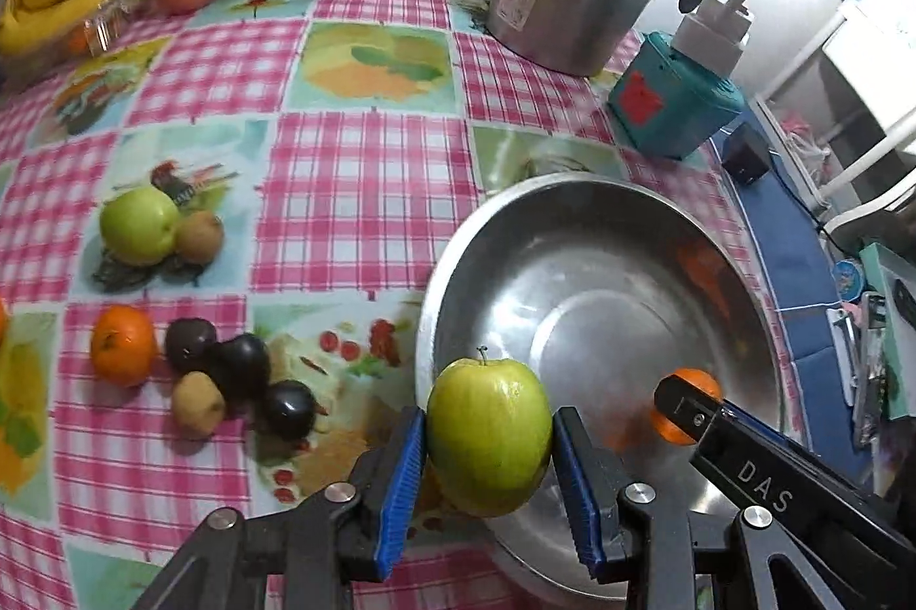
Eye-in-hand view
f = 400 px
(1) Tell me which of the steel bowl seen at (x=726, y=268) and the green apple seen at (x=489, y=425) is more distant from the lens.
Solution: The steel bowl
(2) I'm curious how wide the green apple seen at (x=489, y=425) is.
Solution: 3.6 cm
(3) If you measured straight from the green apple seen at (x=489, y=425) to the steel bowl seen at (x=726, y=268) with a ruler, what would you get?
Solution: 21.7 cm
